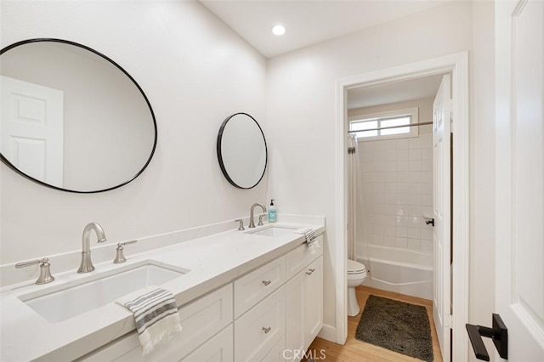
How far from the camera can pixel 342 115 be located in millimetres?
2025

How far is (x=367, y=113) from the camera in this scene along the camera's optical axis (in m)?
3.62

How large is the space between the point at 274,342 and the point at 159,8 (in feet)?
6.80

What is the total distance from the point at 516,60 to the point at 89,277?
5.07 feet

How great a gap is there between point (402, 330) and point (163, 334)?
2199 mm

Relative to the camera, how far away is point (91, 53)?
1127 mm

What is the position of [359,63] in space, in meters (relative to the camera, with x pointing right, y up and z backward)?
(0.72, 0.97, -1.97)

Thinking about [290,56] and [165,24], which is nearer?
[165,24]

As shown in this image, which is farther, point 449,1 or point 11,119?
point 449,1

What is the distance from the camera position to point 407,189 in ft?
11.0

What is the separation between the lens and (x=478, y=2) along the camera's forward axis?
1443 millimetres

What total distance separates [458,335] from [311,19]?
2477 mm

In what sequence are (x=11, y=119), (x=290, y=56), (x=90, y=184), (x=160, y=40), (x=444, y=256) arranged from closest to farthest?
(x=11, y=119), (x=90, y=184), (x=160, y=40), (x=444, y=256), (x=290, y=56)

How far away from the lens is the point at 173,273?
113 cm

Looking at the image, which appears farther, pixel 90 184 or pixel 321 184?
pixel 321 184

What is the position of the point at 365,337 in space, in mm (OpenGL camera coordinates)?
(805, -1344, -2057)

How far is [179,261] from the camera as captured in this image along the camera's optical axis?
1.20m

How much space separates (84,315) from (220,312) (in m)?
0.49

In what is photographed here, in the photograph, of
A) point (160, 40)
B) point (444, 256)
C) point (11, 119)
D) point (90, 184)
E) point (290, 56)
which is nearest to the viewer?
point (11, 119)

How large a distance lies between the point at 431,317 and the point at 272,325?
1.91 meters

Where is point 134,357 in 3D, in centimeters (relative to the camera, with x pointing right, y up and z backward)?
(-41, -53, -72)

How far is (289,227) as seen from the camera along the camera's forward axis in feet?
6.96

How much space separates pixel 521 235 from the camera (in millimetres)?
510
